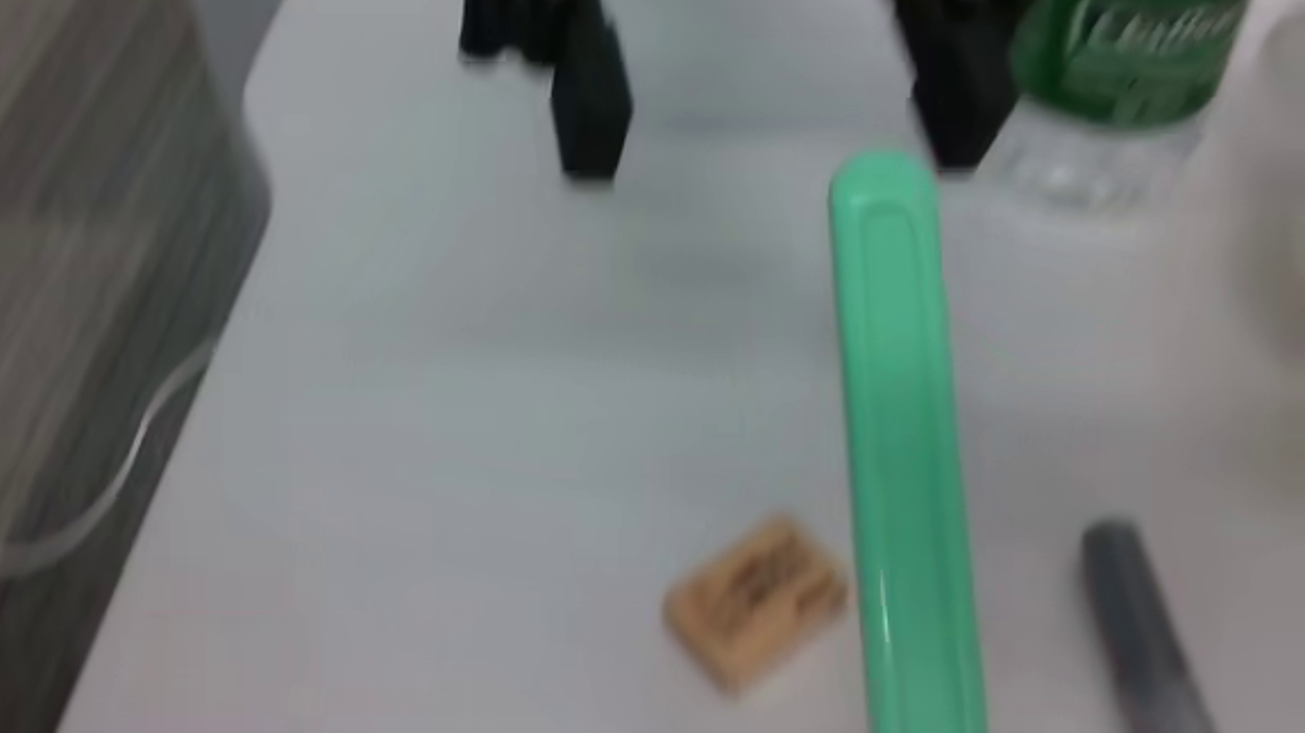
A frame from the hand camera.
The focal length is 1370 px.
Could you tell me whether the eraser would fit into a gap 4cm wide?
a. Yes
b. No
a
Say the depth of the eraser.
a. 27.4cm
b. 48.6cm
a
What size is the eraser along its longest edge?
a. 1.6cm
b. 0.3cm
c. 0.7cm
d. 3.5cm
d
